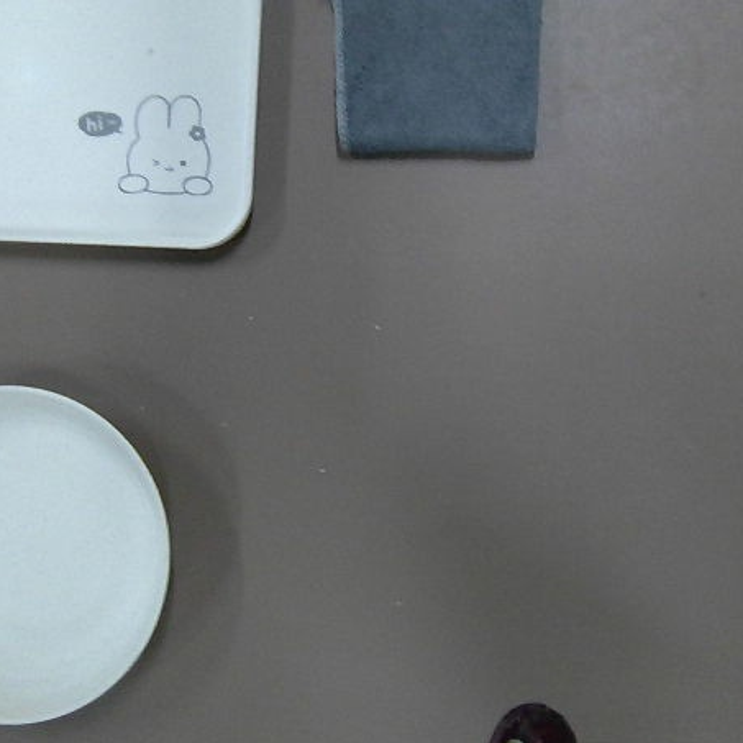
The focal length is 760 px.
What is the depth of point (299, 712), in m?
0.463
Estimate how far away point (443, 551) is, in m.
0.462
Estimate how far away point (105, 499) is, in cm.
46.7
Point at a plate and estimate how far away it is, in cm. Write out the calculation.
Position in the image: (41, 525)
Opposite edges: (42, 391), (42, 720)
Size in pixels = 720 - 391 = 329 px
Actual size ≈ 19.6 cm
Distance from the camera = focal length × actual size / size in pixels = 760 × 19.6 / 329 = 45.3 cm
